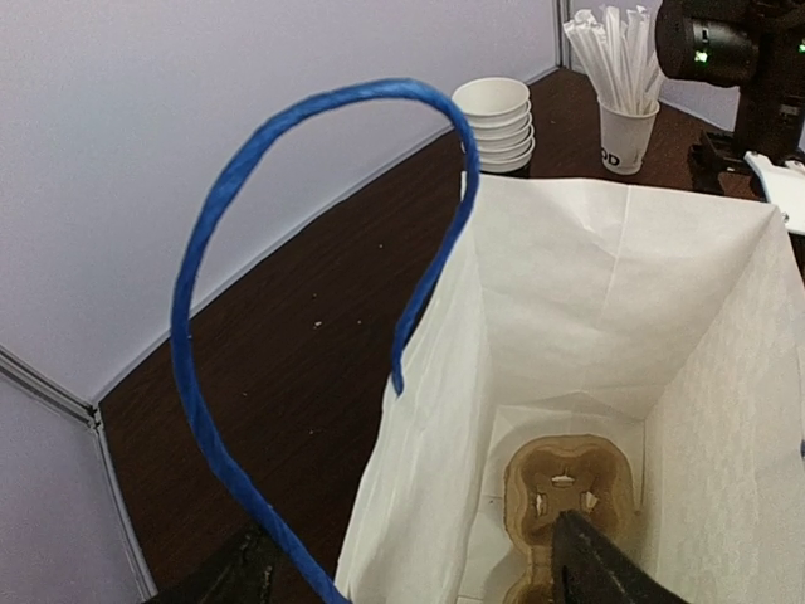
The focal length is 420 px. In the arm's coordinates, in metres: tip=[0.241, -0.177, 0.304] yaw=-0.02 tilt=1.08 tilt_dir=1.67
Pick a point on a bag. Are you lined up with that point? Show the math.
Bag: pixel (630, 315)
Where the gripper would land if lowered straight down: (488, 570)
Gap right in the image ≈ 0.109 m
Gap up in the image ≈ 0.130 m
Image right, in the arm's axes = (cos(yaw), sin(yaw)) = (cos(-0.02), sin(-0.02)) = (1.000, -0.020)
Image up, in the arm's axes = (-sin(yaw), cos(yaw)) = (0.020, 1.000)
Move = gap right × image right + gap up × image up = 0.109 × (1.000, -0.020) + 0.130 × (0.020, 1.000) = (0.112, 0.128) m
Target = tip + move = (0.241, -0.177) + (0.112, 0.128) = (0.353, -0.049) m
Length of the move = √(0.112² + 0.128²) = 0.170 m
Lined up (within 0.02 m)? 0.170 ≥ 0.02, so no
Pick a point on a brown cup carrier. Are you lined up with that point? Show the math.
Brown cup carrier: pixel (557, 475)
Where the gripper would land if lowered straight down: (488, 570)
Gap right in the image ≈ 0.067 m
Gap up in the image ≈ 0.079 m
Image right, in the arm's axes = (cos(yaw), sin(yaw)) = (cos(-0.02), sin(-0.02)) = (1.000, -0.020)
Image up, in the arm's axes = (-sin(yaw), cos(yaw)) = (0.020, 1.000)
Move = gap right × image right + gap up × image up = 0.067 × (1.000, -0.020) + 0.079 × (0.020, 1.000) = (0.069, 0.078) m
Target = tip + move = (0.241, -0.177) + (0.069, 0.078) = (0.310, -0.099) m
Length of the move = √(0.069² + 0.078²) = 0.104 m
Lined up (within 0.02 m)? 0.104 ≥ 0.02, so no
